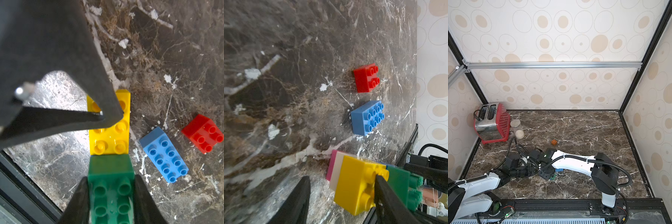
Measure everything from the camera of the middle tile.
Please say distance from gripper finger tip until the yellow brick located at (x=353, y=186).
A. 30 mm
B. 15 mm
B
